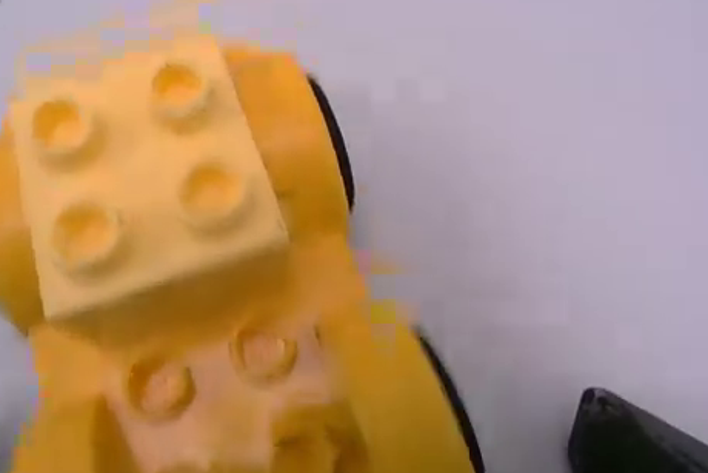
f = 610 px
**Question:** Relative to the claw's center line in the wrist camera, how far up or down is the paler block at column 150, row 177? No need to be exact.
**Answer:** up 0.04 metres

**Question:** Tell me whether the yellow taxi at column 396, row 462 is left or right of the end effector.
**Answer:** right

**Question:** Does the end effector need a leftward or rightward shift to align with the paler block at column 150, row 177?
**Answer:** left

